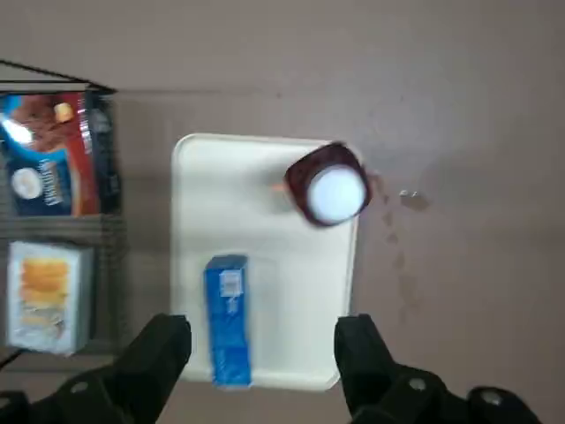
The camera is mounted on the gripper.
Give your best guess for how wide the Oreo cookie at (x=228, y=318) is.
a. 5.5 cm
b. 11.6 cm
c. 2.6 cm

a

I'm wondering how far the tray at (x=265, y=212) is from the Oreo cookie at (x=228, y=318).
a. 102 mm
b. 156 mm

b

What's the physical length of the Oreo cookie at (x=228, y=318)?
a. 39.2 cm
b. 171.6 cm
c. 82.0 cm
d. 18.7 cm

d

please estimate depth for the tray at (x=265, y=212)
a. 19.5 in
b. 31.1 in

a

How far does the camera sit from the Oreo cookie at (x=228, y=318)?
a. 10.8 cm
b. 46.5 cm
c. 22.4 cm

b

